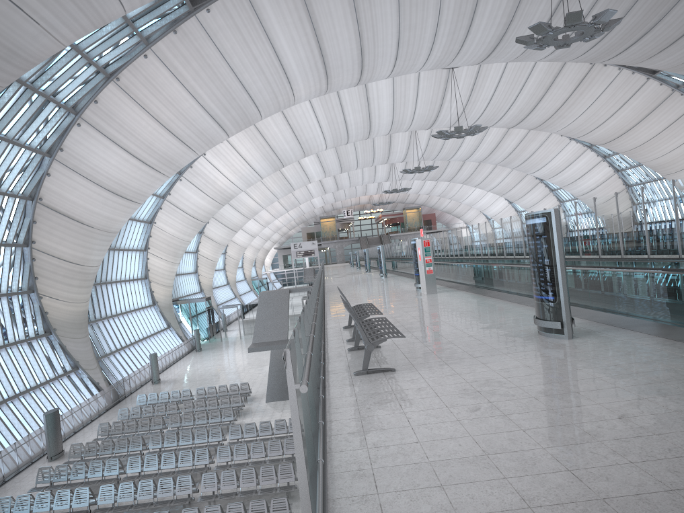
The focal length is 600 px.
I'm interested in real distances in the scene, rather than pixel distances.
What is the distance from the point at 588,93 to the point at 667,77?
542cm

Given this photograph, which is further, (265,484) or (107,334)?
(107,334)

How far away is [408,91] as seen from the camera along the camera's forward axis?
4515 cm

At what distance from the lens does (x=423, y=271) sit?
63.9 feet

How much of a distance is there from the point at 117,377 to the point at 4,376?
10537 millimetres

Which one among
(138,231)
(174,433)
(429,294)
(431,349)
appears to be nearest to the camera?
(431,349)

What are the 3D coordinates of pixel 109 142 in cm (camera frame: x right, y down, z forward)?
(-1083, -534, 2782)

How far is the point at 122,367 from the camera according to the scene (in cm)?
3610

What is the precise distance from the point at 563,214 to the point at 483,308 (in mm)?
3380

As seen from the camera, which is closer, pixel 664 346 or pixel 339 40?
pixel 664 346

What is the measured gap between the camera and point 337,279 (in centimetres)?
4019

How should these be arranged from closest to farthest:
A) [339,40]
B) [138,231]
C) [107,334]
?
[339,40]
[107,334]
[138,231]

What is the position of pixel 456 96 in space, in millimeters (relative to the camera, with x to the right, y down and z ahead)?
(8909, -12471, 46476)

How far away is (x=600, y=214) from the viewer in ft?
41.7

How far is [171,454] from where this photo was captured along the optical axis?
19.0 meters

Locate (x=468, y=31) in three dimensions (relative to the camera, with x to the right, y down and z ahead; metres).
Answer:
(6.41, -11.42, 30.22)

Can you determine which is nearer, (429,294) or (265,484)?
(265,484)

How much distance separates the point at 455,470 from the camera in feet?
13.4

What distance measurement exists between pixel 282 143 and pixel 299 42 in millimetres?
19281

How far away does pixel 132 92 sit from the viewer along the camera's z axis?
26513mm

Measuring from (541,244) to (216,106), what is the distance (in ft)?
78.1

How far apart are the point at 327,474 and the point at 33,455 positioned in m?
22.9

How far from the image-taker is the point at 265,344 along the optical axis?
27064 mm
